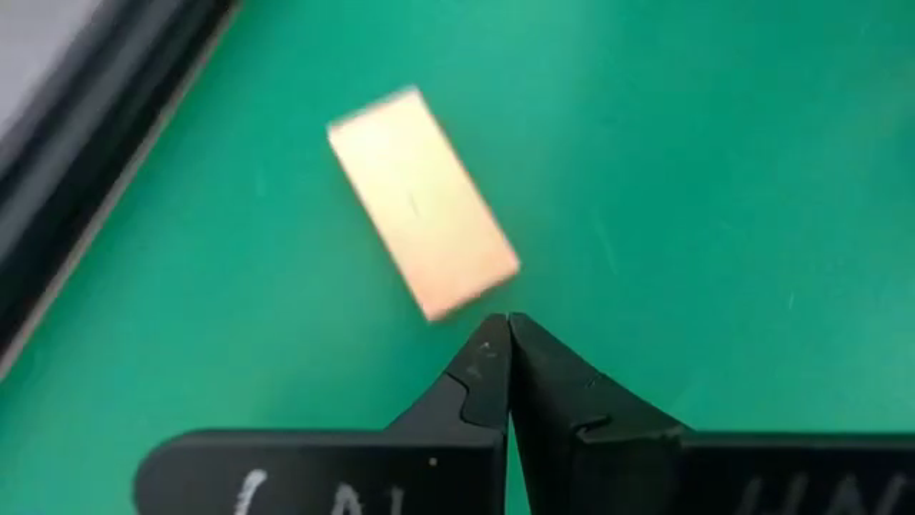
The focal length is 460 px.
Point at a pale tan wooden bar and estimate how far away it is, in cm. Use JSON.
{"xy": [422, 200], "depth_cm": 13.0}
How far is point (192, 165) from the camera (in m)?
0.138
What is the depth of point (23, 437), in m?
0.121
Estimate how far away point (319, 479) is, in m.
0.036
